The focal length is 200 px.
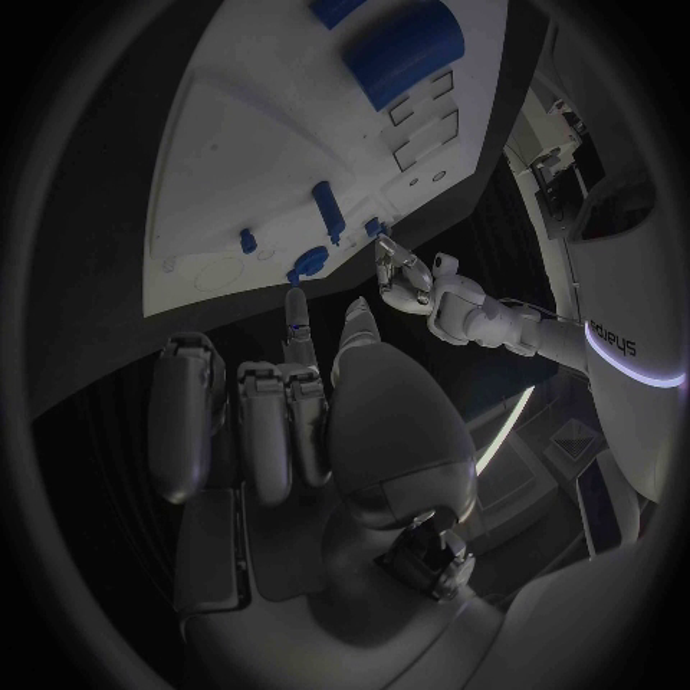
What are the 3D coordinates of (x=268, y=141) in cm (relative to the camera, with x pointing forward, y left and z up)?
(8.3, 4.2, 9.4)

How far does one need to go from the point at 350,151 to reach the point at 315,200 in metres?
0.048

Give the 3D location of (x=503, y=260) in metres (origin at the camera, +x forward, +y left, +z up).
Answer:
(1.029, -1.152, 0.473)

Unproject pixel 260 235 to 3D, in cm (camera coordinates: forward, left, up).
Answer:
(16.3, 7.6, 8.4)

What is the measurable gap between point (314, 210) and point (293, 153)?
7.7cm

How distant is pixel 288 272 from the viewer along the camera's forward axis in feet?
1.038

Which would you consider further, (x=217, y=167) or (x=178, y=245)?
(x=178, y=245)

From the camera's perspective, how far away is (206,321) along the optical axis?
295mm

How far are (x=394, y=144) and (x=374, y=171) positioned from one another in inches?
2.11

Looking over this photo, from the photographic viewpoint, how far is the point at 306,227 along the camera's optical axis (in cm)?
20.9

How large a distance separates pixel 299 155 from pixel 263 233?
7.7cm

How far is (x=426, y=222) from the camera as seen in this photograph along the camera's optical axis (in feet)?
1.457

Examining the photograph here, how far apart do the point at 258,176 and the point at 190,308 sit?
20.5cm

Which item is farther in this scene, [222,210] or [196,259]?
[196,259]

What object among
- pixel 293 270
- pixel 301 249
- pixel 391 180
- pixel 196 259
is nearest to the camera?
pixel 196 259

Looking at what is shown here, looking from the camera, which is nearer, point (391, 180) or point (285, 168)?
point (285, 168)

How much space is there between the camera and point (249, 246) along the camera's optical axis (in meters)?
0.142

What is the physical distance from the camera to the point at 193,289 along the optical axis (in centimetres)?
18.6

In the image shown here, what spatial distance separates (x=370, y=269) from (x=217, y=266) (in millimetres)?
566

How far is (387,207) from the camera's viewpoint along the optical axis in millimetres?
268

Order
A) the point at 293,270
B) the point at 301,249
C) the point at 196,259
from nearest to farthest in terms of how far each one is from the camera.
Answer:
the point at 196,259, the point at 301,249, the point at 293,270

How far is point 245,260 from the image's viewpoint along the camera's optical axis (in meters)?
0.207

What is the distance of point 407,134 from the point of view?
0.388 feet
